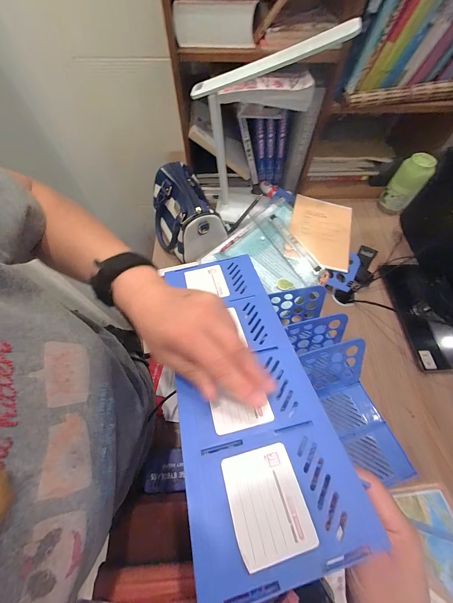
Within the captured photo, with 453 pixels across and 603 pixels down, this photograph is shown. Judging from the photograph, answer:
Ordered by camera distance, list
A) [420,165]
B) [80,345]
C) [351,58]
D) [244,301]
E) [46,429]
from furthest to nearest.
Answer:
[420,165], [351,58], [244,301], [80,345], [46,429]

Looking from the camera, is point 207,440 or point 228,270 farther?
point 228,270

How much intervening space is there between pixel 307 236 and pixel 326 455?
0.587 metres

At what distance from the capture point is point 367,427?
0.430 m

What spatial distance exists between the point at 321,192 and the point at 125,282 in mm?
759

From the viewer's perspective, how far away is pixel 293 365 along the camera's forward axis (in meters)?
0.240

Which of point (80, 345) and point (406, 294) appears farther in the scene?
point (406, 294)

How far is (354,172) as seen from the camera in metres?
0.760

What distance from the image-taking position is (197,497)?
17.1 centimetres

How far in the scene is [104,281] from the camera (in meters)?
0.240

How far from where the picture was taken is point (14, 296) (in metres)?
0.191

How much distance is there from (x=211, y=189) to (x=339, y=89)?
39.1cm

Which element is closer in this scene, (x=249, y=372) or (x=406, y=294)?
(x=249, y=372)

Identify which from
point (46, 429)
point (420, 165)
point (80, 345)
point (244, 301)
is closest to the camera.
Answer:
point (46, 429)

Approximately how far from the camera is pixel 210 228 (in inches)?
22.86

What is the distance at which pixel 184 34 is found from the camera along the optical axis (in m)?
0.486

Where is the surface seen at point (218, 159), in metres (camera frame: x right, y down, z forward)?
(-0.022, -0.394, 0.664)

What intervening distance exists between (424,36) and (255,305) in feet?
2.203

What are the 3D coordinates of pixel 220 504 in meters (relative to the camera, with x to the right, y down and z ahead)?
(-0.004, 0.142, 0.168)

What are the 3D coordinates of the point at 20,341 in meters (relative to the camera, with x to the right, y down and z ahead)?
(-0.151, 0.029, 0.176)

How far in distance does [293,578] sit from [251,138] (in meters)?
0.809

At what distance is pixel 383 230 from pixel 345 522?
0.760 m

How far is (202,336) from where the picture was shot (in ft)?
0.616
